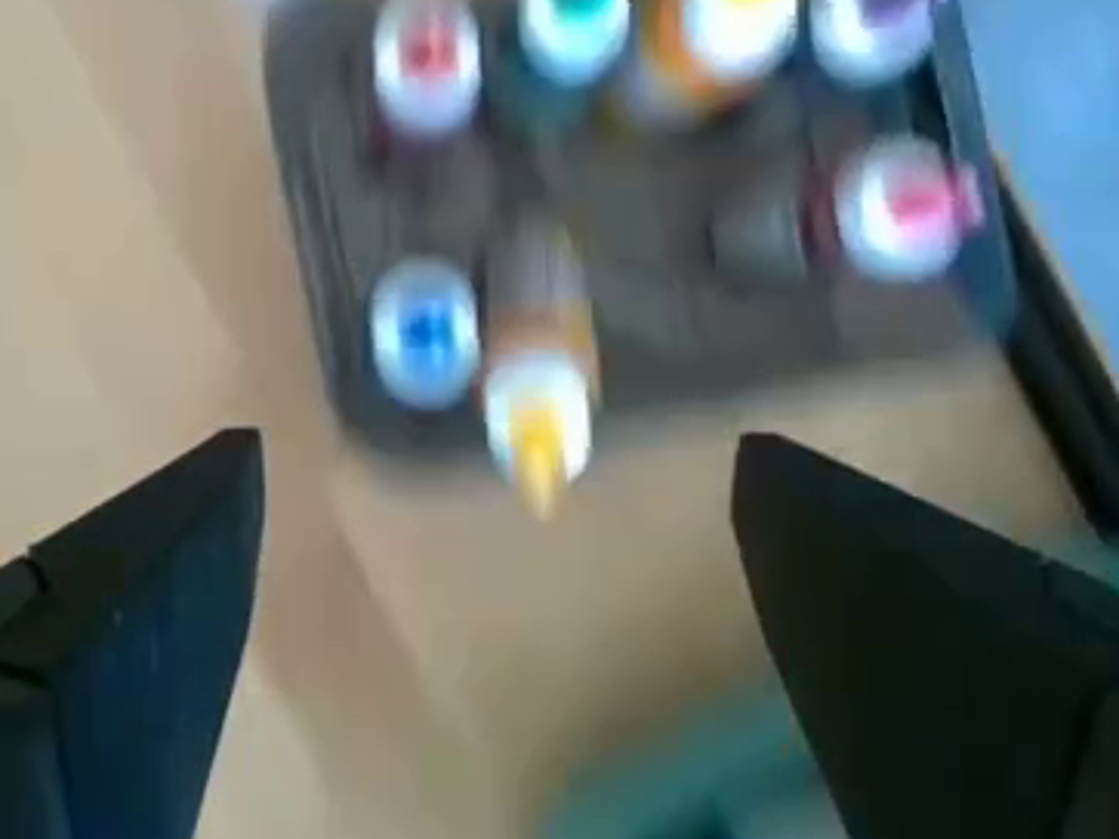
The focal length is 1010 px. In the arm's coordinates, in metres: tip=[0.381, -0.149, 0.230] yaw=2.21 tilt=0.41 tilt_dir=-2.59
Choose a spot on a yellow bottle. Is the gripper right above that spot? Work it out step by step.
Yellow bottle: pixel (541, 387)
Going straight down, the gripper lands at: (433, 407)
Error right in the picture ≈ 0.028 m
Error up in the picture ≈ 0.006 m
Picture right, in the arm's axes = (cos(yaw), sin(yaw)) = (cos(2.21), sin(2.21)) = (-0.597, 0.803)
Picture up, in the arm's axes = (-sin(yaw), cos(yaw)) = (-0.803, -0.597)
Move = error right × picture right + error up × picture up = 0.028 × (-0.597, 0.803) + 0.006 × (-0.803, -0.597) = (-0.022, 0.019) m
Goal = tip + move = (0.381, -0.149) + (-0.022, 0.019) = (0.359, -0.130) m
Distance to move = √((-0.022)² + 0.019²) = 0.029 m
Lined up (within 0.02 m)? 0.029 ≥ 0.02, so no
